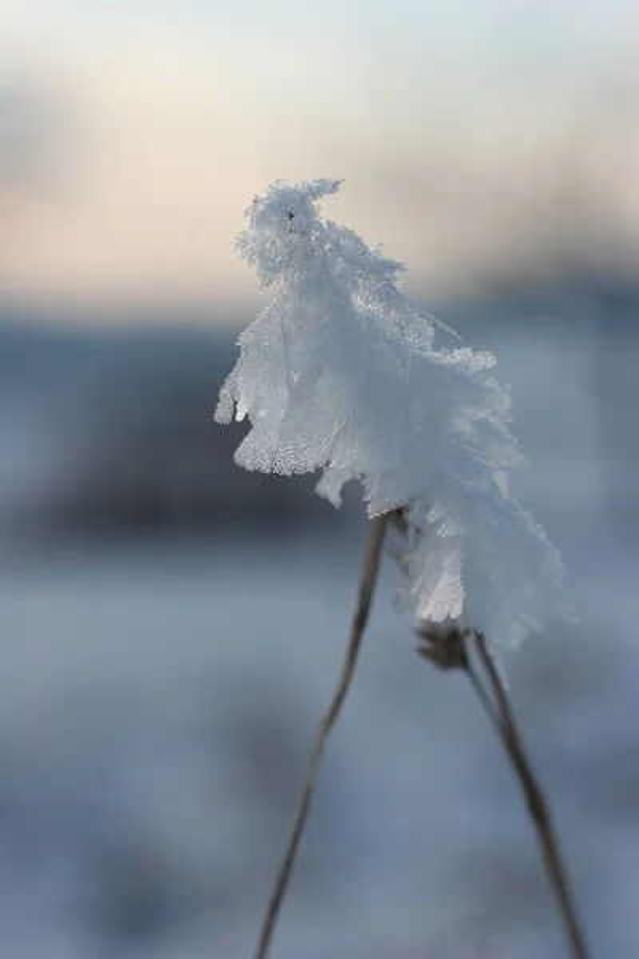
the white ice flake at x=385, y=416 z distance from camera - 13 centimeters.
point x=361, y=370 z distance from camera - 13 centimeters.
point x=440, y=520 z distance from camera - 13 centimeters.
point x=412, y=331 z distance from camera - 14 centimeters.
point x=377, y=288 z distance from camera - 14 centimeters.
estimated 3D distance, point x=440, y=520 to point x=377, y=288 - 2 centimeters.
